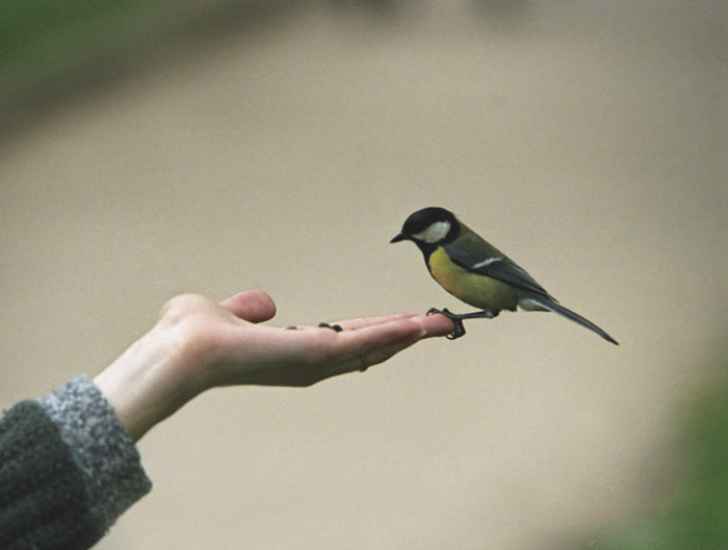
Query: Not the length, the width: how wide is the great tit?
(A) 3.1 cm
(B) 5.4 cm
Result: B
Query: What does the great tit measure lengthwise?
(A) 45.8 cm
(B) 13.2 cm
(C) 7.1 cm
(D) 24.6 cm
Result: B
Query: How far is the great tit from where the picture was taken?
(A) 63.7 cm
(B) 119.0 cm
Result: A
